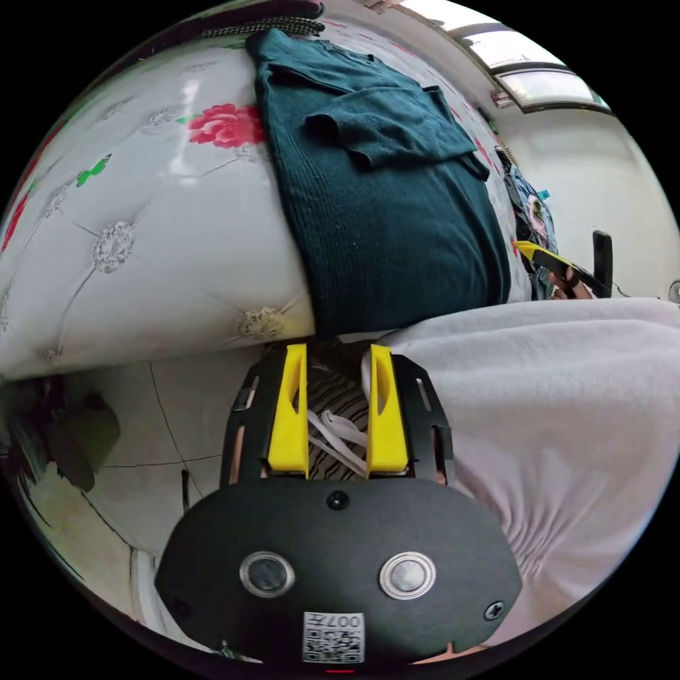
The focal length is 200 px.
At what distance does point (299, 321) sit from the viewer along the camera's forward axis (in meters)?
0.16

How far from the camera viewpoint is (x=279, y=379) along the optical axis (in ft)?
0.30

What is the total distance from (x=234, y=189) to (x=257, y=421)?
154 mm

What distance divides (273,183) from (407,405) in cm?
17.3

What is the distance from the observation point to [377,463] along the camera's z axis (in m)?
0.06

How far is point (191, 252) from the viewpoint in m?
0.10

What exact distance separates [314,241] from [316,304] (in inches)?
1.90

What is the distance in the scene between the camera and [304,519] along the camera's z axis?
4.1cm

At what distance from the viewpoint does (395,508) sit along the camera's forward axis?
0.04 meters

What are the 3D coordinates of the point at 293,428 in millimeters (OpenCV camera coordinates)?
(-20, 32, 72)

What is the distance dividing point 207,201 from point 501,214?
2.382 ft

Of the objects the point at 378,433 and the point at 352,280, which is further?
the point at 352,280

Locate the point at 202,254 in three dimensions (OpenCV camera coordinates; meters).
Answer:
(-0.093, -0.060, 0.104)

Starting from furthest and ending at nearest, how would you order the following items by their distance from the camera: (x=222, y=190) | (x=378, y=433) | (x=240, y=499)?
(x=222, y=190)
(x=378, y=433)
(x=240, y=499)

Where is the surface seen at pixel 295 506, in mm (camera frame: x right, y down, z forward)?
(-13, 44, 43)

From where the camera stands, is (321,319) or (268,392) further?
(321,319)

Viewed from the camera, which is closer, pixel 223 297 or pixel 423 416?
pixel 423 416

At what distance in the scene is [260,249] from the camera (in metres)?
0.12

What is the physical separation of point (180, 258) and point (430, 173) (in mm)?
289

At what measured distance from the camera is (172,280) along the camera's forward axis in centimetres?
9.7

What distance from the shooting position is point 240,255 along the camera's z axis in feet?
0.38

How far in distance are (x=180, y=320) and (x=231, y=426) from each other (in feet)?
0.31

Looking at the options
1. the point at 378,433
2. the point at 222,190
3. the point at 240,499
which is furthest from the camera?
the point at 222,190
